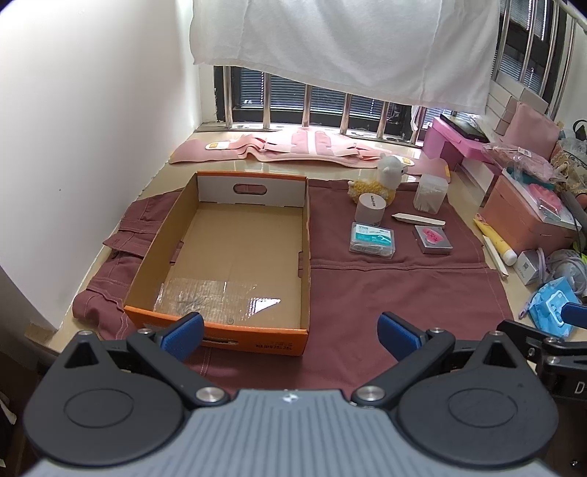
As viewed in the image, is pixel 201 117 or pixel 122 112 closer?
pixel 122 112

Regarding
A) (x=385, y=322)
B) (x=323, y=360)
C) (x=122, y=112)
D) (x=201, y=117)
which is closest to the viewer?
(x=385, y=322)

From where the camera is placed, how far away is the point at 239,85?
2.843 feet

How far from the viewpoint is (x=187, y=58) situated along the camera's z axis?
0.689 m

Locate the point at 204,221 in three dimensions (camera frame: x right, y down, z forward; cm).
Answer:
(-16.8, -5.1, 51.5)

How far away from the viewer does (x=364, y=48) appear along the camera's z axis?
617 millimetres

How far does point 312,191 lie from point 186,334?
0.525 m

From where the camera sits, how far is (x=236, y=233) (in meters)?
0.494

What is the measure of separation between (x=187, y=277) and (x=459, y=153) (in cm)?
85.2

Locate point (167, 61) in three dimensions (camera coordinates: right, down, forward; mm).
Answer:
(-344, -517, 575)

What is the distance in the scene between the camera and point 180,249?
0.454 metres

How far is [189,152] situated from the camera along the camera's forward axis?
74.4 centimetres

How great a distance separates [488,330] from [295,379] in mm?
335

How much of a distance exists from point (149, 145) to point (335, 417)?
2.391 feet

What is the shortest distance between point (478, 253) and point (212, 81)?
984 millimetres

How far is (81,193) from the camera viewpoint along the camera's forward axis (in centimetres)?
37.8

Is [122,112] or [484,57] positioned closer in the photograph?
[122,112]

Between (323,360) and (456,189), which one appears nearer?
(323,360)

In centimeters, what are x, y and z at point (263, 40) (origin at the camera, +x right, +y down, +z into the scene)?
(-7.9, -58.2, 60.9)

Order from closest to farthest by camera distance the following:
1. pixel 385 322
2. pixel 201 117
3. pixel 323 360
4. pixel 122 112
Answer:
1. pixel 385 322
2. pixel 323 360
3. pixel 122 112
4. pixel 201 117

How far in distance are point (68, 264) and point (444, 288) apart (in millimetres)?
659

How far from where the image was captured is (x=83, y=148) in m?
0.362

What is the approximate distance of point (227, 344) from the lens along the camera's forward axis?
1.037 feet
